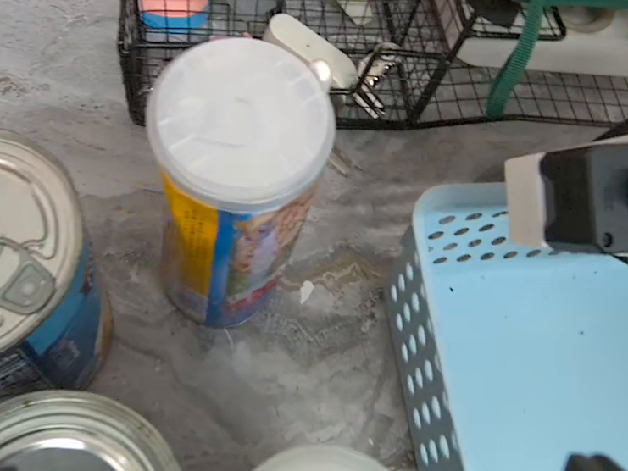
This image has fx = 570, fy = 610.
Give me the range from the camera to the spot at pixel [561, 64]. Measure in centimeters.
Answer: About 39.3 cm.
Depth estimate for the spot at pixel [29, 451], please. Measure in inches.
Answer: That's 7.0 in.
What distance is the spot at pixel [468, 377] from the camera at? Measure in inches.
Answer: Roughly 12.7 in from the viewpoint.
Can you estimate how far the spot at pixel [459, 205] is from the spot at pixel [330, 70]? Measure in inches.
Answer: ~5.1 in
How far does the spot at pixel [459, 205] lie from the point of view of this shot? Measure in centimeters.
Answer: The depth is 25.8 cm.
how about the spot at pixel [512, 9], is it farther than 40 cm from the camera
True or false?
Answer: false
